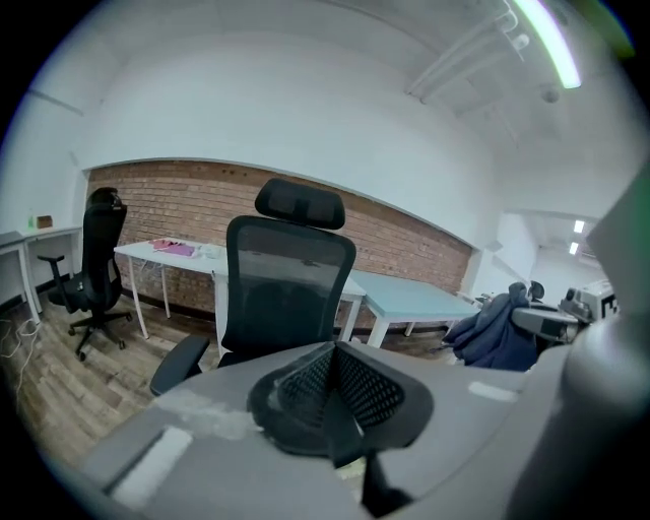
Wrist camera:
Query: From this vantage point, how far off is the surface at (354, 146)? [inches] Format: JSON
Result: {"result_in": 40.6}
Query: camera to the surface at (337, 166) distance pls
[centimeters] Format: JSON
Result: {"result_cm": 105.1}
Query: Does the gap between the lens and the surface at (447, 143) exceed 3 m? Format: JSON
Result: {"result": false}
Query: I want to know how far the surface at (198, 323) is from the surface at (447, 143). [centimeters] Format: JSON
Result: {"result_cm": 316.0}
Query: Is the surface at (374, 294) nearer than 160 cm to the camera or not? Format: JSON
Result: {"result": true}
